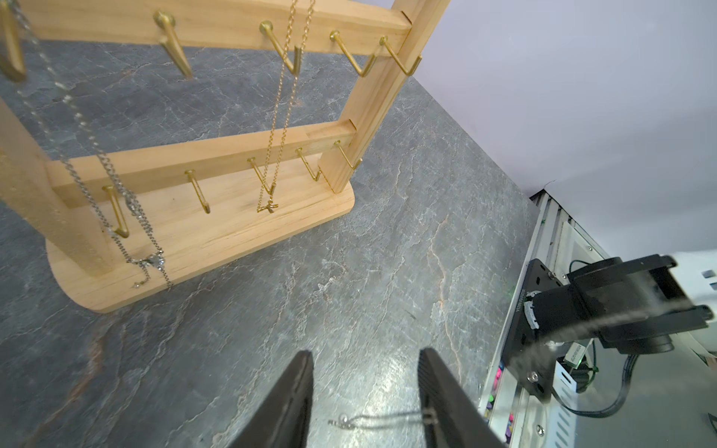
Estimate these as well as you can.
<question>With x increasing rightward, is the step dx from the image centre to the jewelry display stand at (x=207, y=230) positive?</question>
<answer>no</answer>
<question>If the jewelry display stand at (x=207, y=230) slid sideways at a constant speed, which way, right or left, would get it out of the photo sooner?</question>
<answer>left</answer>
